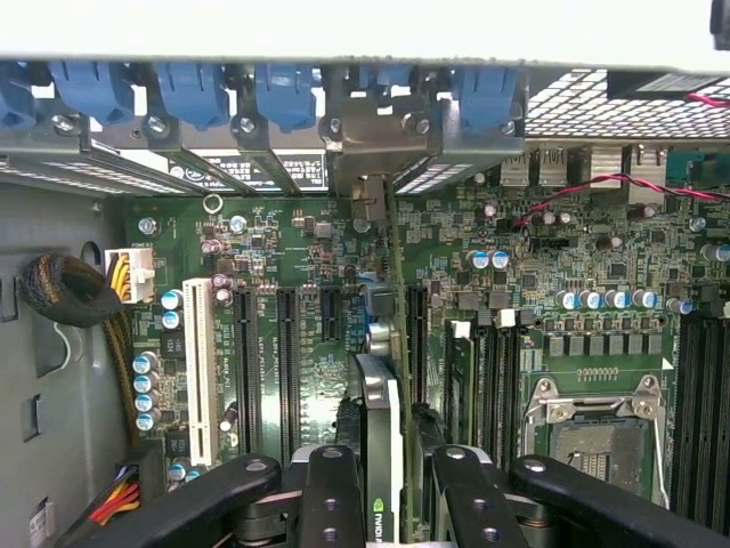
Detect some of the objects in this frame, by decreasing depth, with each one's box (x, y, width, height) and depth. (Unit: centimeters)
black expansion slot: [671, 313, 59, 222], 23.7 cm
green motherboard: [125, 180, 605, 325], 22.5 cm
black expansion slot: [474, 327, 46, 142], 22.2 cm
black expansion slot: [234, 288, 28, 165], 21.7 cm
black expansion slot: [406, 285, 23, 118], 21.6 cm
black RAM slot: [321, 287, 21, 54], 21.5 cm
black expansion slot: [277, 288, 24, 178], 21.5 cm
white expansion slot: [182, 279, 37, 187], 20.1 cm
white power connector: [105, 247, 50, 57], 19.3 cm
black braided cable: [19, 252, 103, 76], 15.0 cm
blue plastic latch: [452, 66, 66, 68], 9.3 cm
blue plastic latch: [256, 64, 60, 68], 9.1 cm
blue plastic latch: [154, 63, 76, 68], 8.9 cm
blue plastic latch: [49, 61, 86, 65], 8.8 cm

